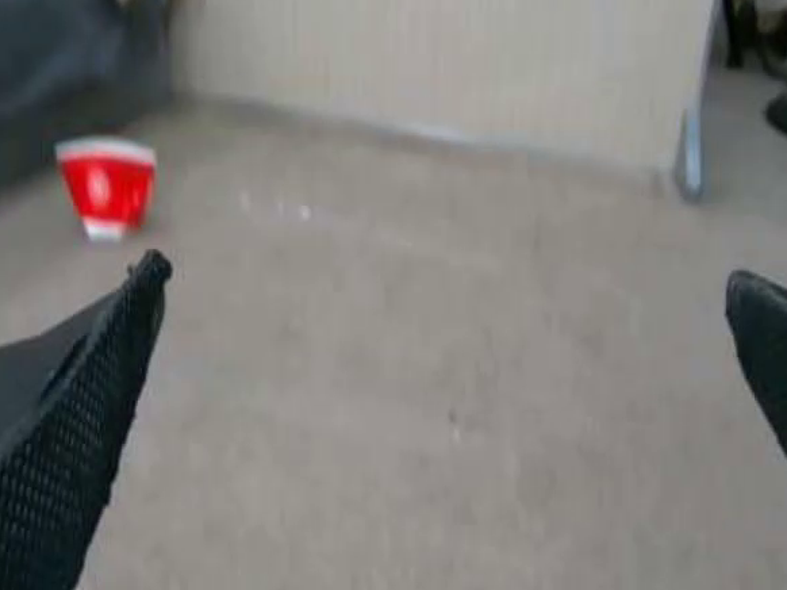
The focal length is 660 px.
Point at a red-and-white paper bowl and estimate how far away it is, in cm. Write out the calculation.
Pixel: (107, 169)
Edge pixels: (68, 188), (152, 188)
Apparent size = 152 - 68 = 84 px
Actual size ~ 12.5 cm
Depth = focal length * actual size / apparent size = 660 * 12.5 / 84 = 98.2 cm
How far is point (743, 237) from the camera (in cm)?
113.9
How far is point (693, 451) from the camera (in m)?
0.704
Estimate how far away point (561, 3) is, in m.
1.298
